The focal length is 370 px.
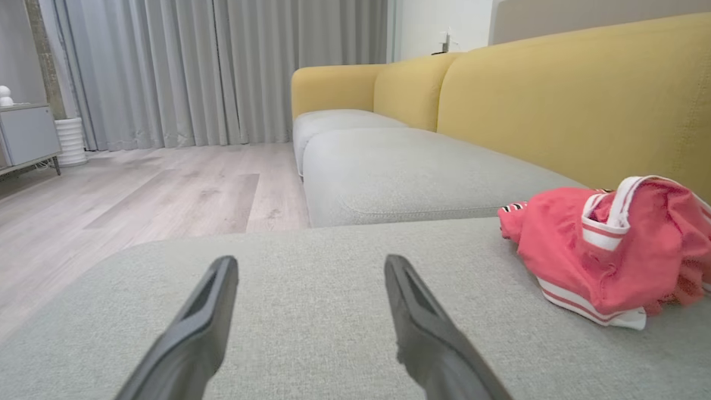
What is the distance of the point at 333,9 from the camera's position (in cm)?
368.2

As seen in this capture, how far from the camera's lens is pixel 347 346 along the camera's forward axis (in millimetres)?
265

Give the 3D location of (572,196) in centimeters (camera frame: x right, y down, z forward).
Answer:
(20.1, -0.2, 37.0)

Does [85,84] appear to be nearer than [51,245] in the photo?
No

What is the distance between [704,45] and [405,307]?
3.005 feet

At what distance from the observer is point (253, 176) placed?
8.015 feet

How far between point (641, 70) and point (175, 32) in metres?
3.709

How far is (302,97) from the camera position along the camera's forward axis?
296.4cm

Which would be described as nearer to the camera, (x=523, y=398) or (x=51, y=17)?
(x=523, y=398)

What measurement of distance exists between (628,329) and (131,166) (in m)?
3.239

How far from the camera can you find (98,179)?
2.368 m

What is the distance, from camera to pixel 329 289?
0.337 meters

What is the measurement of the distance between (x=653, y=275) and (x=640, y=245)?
0.073ft

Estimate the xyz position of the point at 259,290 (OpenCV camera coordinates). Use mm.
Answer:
(-91, 86, 337)

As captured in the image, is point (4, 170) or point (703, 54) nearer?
point (703, 54)

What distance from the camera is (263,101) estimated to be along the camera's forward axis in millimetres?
3769

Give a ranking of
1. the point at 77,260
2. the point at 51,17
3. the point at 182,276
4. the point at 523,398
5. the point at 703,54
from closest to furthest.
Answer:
the point at 523,398 < the point at 182,276 < the point at 703,54 < the point at 77,260 < the point at 51,17

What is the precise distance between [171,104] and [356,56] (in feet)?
6.235

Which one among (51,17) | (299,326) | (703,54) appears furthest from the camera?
(51,17)

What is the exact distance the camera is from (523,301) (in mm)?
322

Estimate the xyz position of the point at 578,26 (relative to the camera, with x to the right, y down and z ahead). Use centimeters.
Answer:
(77.1, -60.3, 142.2)

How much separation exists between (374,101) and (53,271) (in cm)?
243.2

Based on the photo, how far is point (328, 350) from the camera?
26.0 cm
